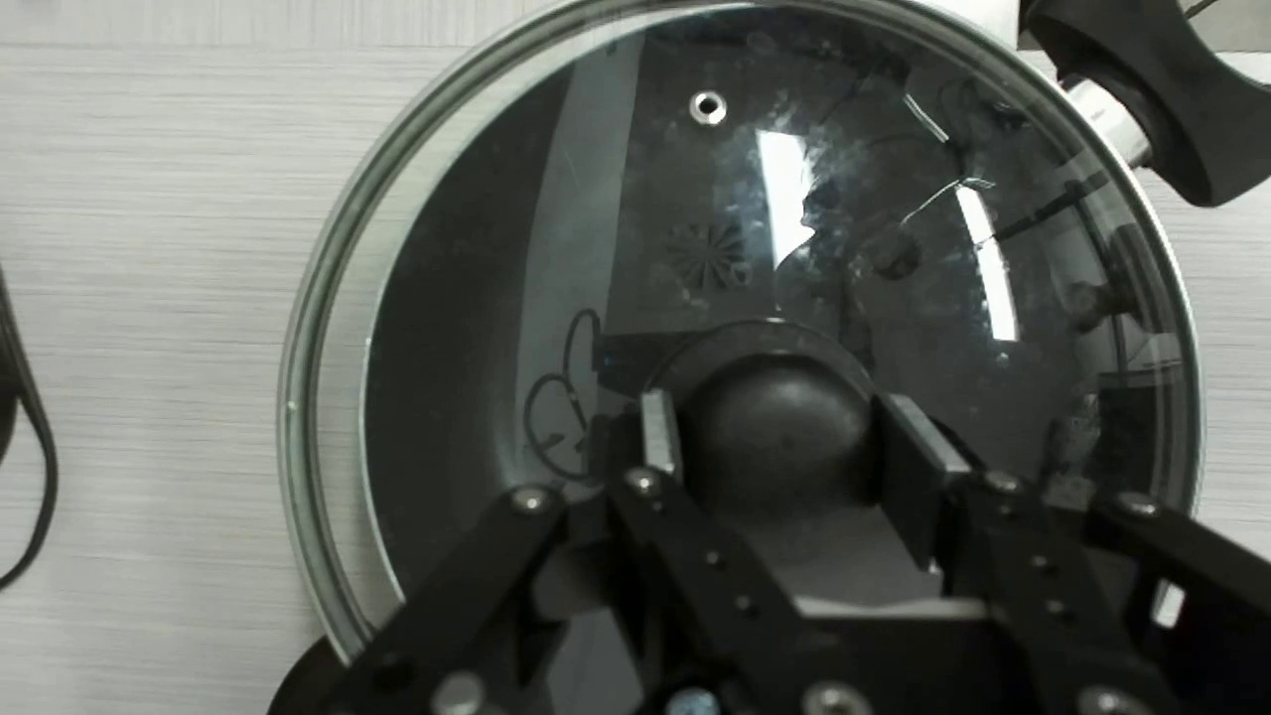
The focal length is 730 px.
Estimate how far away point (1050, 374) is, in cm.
20.7
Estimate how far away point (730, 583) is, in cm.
9.3
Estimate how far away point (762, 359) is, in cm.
16.3
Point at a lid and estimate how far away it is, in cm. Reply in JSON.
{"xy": [677, 170], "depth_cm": 20.6}
